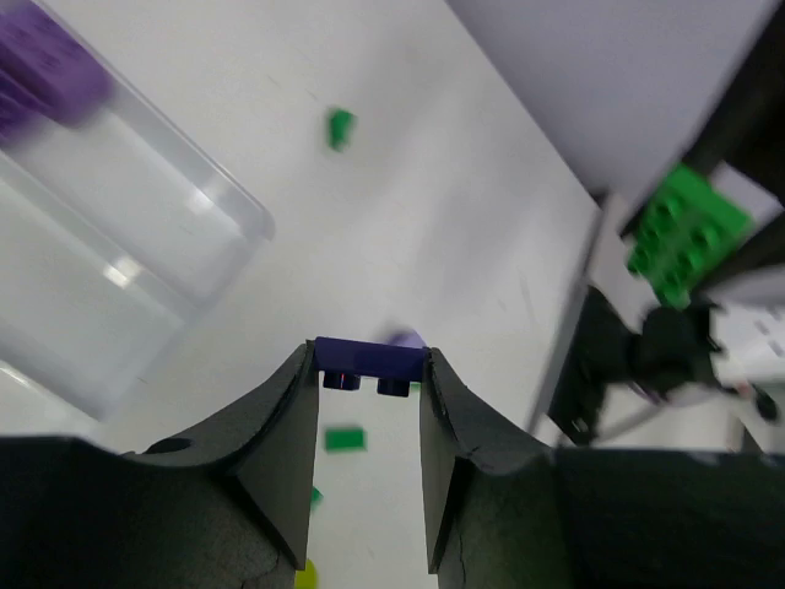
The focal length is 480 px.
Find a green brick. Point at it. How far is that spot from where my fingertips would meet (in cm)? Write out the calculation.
Where the fingertips would meet: pixel (371, 354), depth ≈ 14.9 cm
Green brick: pixel (691, 227), depth ≈ 17.4 cm
Ahead = object depth - fingertip depth = 17.4 - 14.9 = 2.5 cm
Right of the fingertips ≈ 11.6 cm
Down from the fingertips ≈ -4.3 cm
Distance = √(ahead² + right² + down²) = √(2.5² + 11.6² + (-4.3)²) = 12.6 cm
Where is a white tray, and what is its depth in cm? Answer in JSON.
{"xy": [126, 230], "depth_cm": 30.4}
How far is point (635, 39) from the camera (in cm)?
54.6
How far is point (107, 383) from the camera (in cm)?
28.0
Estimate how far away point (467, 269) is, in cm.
49.4
